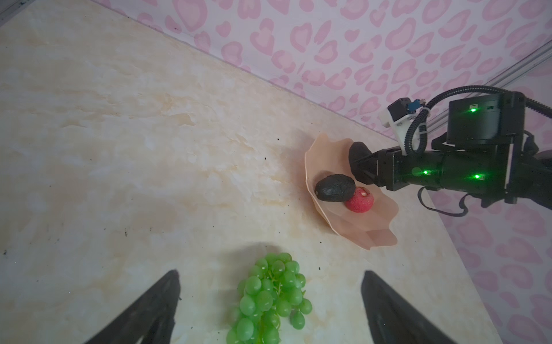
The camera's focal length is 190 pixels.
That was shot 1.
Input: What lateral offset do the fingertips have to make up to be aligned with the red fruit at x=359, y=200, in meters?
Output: 0.194 right
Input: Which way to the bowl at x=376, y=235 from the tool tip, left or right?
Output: right
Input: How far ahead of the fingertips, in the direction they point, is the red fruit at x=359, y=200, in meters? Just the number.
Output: 0.277
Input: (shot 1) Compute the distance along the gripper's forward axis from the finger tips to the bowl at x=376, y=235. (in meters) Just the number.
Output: 0.229
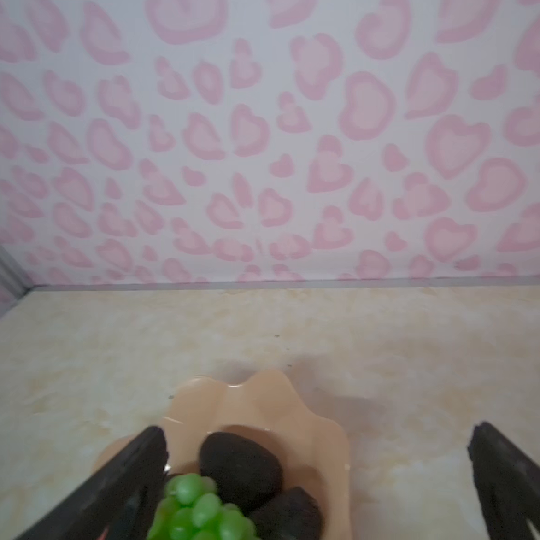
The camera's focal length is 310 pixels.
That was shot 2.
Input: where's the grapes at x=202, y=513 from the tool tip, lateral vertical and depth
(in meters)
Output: 0.082 left, 0.169 down, 0.065 forward
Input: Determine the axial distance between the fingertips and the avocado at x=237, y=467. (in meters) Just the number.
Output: 0.115
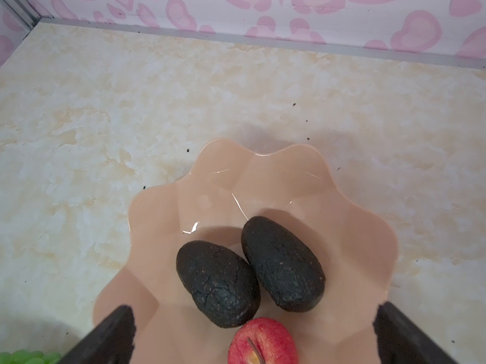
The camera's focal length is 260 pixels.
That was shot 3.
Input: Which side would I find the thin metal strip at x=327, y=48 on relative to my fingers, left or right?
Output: right
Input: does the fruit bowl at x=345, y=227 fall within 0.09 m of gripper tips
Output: no
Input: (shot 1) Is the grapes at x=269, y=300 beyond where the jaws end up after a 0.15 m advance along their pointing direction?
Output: no
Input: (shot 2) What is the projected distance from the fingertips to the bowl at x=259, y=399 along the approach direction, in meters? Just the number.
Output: 0.176
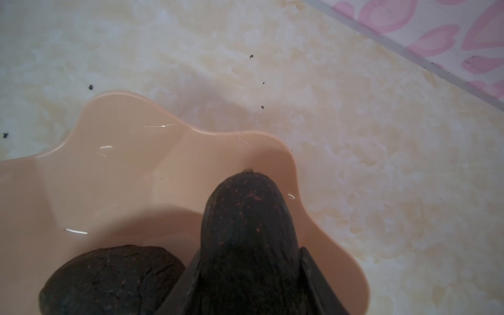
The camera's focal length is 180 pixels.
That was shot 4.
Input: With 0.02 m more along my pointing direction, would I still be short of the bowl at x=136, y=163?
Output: yes
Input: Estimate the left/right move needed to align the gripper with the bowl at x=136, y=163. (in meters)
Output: 0.078 left
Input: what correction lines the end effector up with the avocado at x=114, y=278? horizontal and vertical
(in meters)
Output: 0.078 left, 0.018 down
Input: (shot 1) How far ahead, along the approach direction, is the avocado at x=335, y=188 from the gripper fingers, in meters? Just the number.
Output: 0.267
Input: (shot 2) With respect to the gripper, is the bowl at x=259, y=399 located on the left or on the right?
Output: left
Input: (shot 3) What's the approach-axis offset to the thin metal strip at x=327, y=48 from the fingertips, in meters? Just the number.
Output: 0.366
